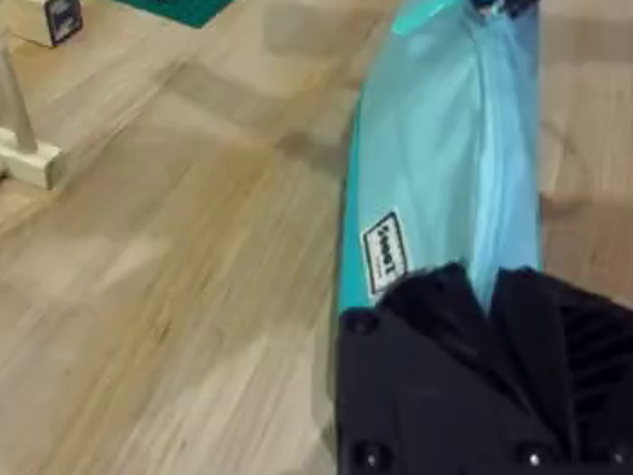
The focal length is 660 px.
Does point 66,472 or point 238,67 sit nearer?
point 66,472

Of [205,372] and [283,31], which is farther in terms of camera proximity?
[283,31]

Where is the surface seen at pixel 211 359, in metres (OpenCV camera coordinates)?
(-0.042, 0.049, 0.264)

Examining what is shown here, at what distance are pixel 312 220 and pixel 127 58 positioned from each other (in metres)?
0.164

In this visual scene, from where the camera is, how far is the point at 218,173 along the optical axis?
336mm

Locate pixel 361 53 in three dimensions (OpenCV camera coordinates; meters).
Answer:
(0.030, -0.120, 0.428)

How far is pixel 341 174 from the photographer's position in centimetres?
34.6

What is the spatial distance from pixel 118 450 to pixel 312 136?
0.645ft

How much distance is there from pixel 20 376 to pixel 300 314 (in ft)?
0.363

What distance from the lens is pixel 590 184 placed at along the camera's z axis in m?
0.365

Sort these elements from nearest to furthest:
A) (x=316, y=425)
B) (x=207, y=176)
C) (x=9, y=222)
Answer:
(x=316, y=425), (x=9, y=222), (x=207, y=176)

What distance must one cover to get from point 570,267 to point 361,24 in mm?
228

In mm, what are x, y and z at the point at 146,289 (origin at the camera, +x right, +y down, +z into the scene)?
(-73, 22, 283)

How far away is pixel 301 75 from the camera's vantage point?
403mm

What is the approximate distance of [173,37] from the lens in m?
0.415

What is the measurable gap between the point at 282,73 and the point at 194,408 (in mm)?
226

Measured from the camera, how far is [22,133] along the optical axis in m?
0.300

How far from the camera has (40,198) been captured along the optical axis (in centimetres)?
31.1

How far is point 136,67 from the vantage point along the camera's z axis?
1.279 feet

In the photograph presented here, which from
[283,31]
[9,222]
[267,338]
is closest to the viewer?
[267,338]

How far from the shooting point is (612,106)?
0.420m

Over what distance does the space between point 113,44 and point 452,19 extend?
0.755 feet

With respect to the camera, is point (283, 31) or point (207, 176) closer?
point (207, 176)
